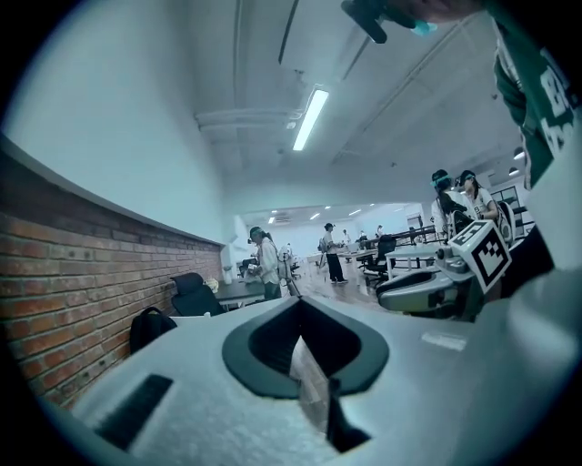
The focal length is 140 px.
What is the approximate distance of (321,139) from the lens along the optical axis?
8.691ft

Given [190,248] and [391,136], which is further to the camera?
[391,136]

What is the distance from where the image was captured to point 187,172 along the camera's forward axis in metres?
1.139

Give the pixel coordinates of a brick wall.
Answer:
[65,272]

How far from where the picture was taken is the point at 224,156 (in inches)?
91.06

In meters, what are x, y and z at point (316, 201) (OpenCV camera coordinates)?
(0.574, -0.694, 3.360)

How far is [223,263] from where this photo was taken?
8.293 feet

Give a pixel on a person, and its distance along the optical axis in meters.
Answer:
(268, 265), 1.669 meters

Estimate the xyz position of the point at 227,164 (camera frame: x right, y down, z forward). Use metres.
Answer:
(-1.398, -1.382, 2.598)

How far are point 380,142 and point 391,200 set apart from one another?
6.316 ft

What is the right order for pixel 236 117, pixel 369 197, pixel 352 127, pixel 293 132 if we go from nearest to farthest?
pixel 236 117, pixel 293 132, pixel 352 127, pixel 369 197

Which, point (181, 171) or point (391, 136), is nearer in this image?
point (181, 171)

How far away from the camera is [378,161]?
3666 millimetres

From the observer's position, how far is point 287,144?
7.655 feet

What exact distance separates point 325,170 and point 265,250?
2.880 m

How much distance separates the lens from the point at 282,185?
3181 millimetres

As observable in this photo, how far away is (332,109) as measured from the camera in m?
1.900

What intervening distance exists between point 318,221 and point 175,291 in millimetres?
4369

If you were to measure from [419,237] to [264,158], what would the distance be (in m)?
3.559
